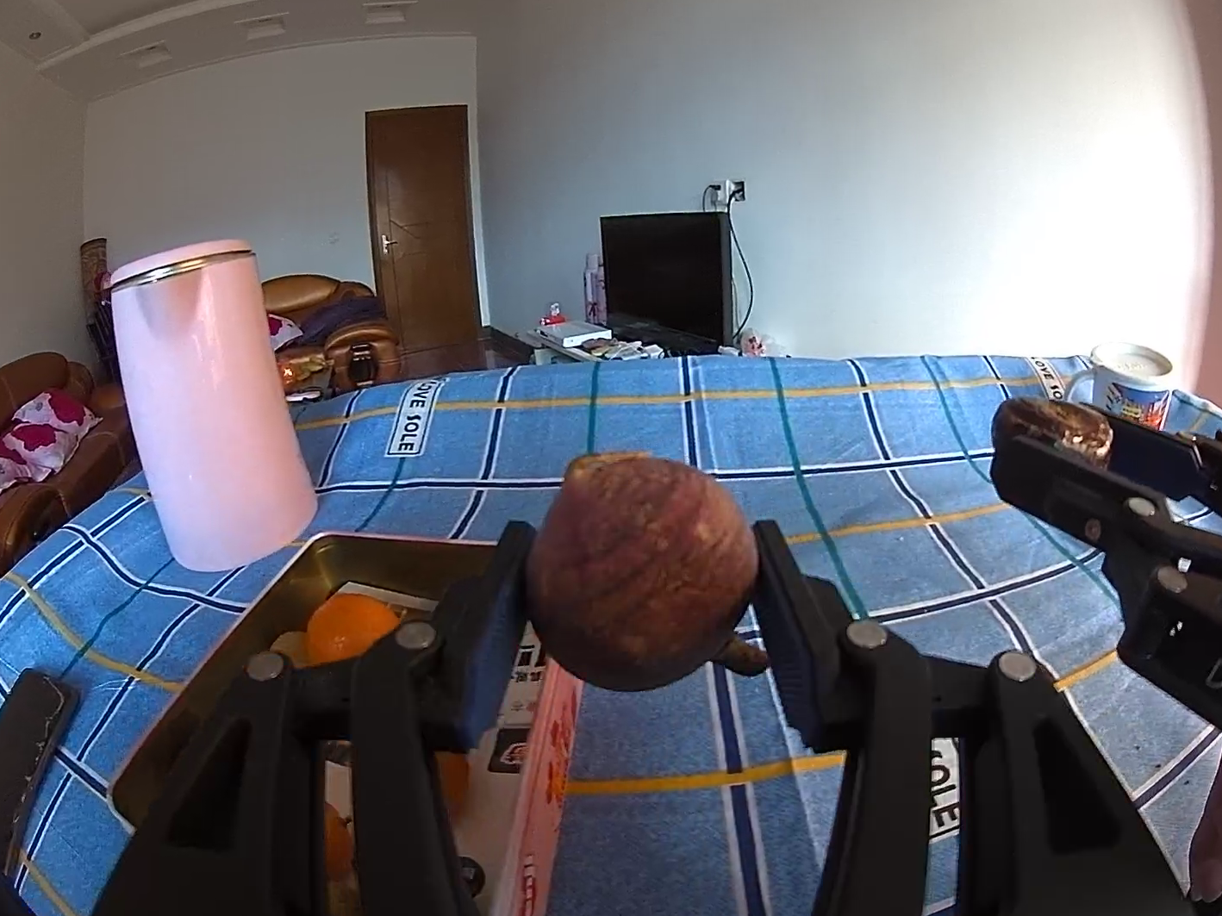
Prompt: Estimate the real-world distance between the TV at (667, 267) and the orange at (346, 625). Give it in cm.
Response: 177.1

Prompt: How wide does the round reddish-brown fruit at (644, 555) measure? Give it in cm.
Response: 4.0

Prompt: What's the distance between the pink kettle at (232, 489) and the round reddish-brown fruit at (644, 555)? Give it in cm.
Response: 32.7

